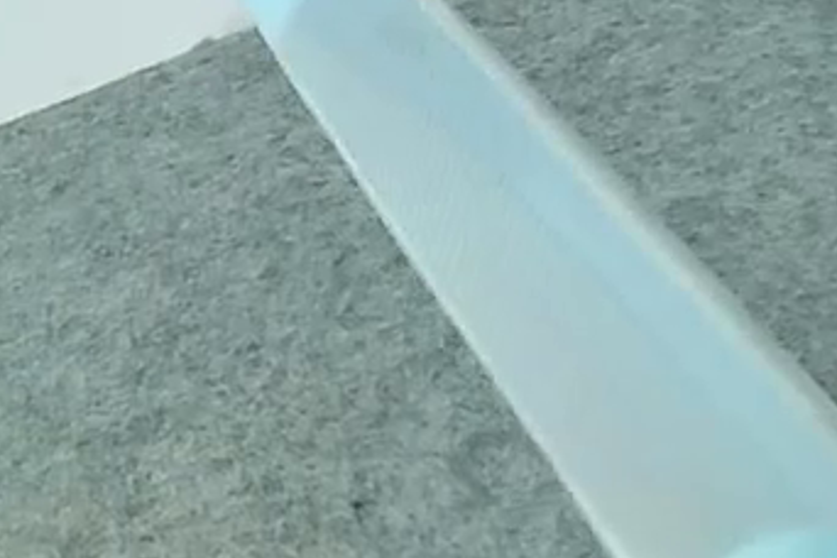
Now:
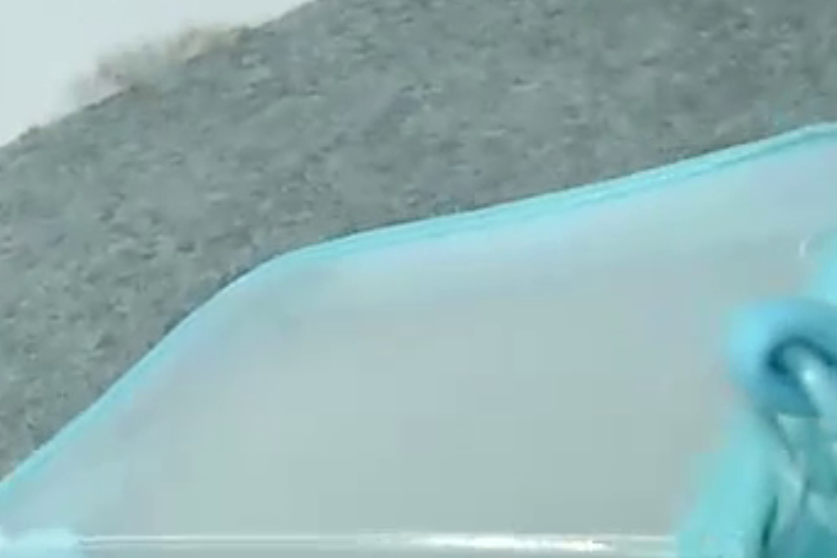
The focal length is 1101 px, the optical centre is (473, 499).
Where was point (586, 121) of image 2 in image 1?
[815, 73]
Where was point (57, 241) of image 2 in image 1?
[223, 162]
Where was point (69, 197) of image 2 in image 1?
[239, 116]
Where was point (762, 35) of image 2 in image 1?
out of view
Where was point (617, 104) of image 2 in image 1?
out of view
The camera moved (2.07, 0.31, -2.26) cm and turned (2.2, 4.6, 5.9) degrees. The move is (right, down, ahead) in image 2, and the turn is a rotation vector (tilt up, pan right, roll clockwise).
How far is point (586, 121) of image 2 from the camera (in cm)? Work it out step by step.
In image 1: (815, 73)
Lens distortion: small
Without the rotation = (815, 73) rotated by (-2.2, -4.6, -5.9) degrees = (675, 101)
Shift in x = 675 - 586 = 89 px
Pixels from centre = 675 - 473 = 202 px
Depth = (focal length · move right - pixels from centre · move ahead) / shift = (1101 · 2.07 - 202 · (-2.26)) / 89 = (2279.07 - (-456.52)) / 89 = 2735.59 / 89 = 30.7 cm
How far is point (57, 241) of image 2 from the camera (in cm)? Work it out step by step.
In image 1: (223, 162)
Lens distortion: small
Without the rotation = (223, 162) rotated by (-2.2, -4.6, -5.9) degrees = (100, 233)
Shift in x = 100 - 57 = 43 px
Pixels from centre = 100 - 473 = -373 px
Depth = (focal length · move right - pixels from centre · move ahead) / shift = (1101 · 2.07 - (-373) · (-2.26)) / 43 = (2279.07 - 842.98) / 43 = 1436.09 / 43 = 33.4 cm
